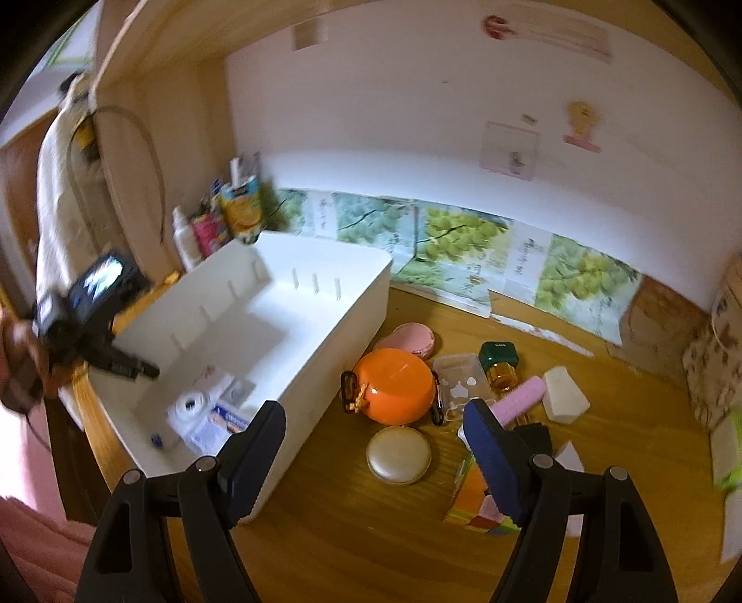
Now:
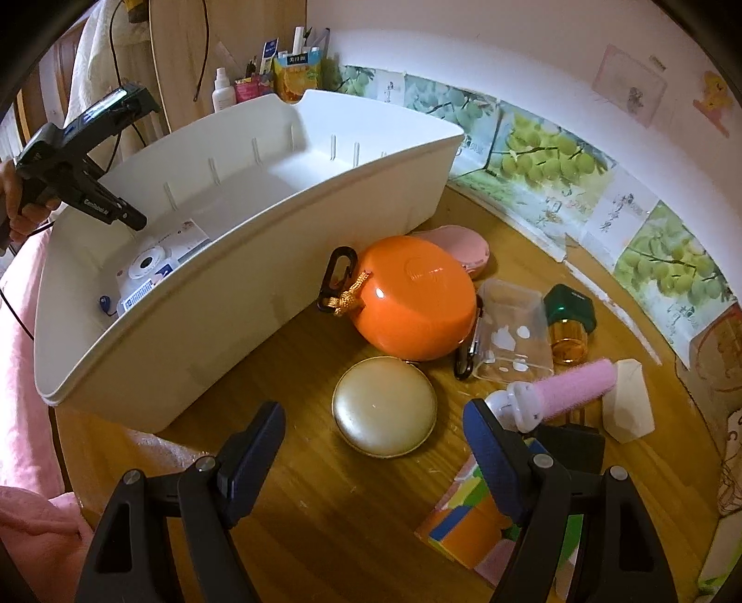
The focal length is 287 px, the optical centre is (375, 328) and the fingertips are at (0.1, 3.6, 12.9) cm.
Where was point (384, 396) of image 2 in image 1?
[397, 449]
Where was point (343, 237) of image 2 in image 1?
[338, 364]
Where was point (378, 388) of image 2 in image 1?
[392, 446]
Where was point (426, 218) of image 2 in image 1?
[382, 323]
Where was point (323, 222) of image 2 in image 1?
[327, 362]
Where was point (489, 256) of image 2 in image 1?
[434, 338]
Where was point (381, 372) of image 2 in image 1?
[390, 436]
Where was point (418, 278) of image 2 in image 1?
[395, 376]
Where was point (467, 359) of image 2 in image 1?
[438, 412]
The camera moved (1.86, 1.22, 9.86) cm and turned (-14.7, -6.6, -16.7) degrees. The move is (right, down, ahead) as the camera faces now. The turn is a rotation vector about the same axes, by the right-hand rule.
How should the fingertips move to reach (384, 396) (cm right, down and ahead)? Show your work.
Match in image 1: (397, 449)
Lens distortion: too large to triangulate
Depth ≈ 14.6 cm
Right of the camera = (x - centre x) · depth / focal length = (384 - 375) · 14.6 / 287 = 0.5 cm
Down from the camera = (y - centre y) · depth / focal length = (396 - 328) · 14.6 / 287 = 3.5 cm
From the fingertips = (right, down, depth) - fingertips = (0.5, 3.5, 14.6) - (0.1, 3.6, 12.9) = (0.4, -0.1, 1.7) cm
Between the fingers? no
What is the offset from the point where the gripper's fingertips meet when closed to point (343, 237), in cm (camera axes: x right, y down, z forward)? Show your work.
Match in image 1: (338, 364)
Lens distortion: too large to triangulate
Depth ≈ 16.2 cm
Right of the camera ≈ -1.9 cm
Down from the camera ≈ -5.3 cm
From the fingertips = (right, down, depth) - fingertips = (-1.9, -5.3, 16.2) - (0.1, 3.6, 12.9) = (-2.0, -8.9, 3.3) cm
Between the fingers? no
